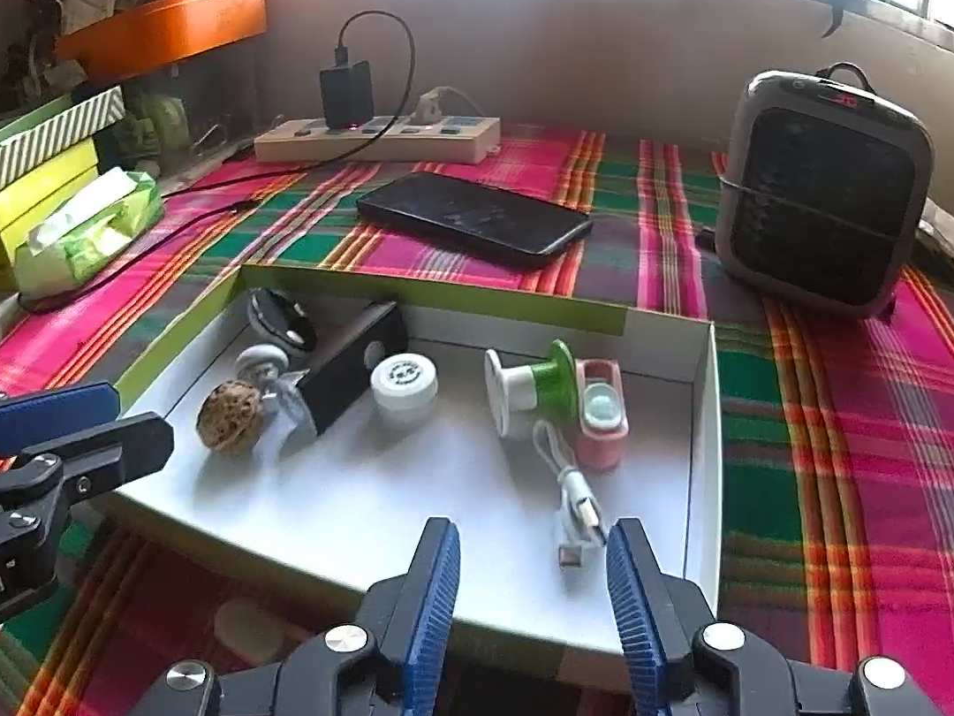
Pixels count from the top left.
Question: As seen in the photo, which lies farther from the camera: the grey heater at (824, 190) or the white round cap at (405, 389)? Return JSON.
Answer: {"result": "grey heater"}

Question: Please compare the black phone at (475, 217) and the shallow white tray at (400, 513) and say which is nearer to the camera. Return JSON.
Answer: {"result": "shallow white tray"}

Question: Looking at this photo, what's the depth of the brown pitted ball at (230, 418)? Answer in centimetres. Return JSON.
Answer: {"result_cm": 19.1}

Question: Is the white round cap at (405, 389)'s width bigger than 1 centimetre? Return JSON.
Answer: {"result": true}

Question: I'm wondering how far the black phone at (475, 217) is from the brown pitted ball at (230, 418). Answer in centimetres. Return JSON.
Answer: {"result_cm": 21.5}

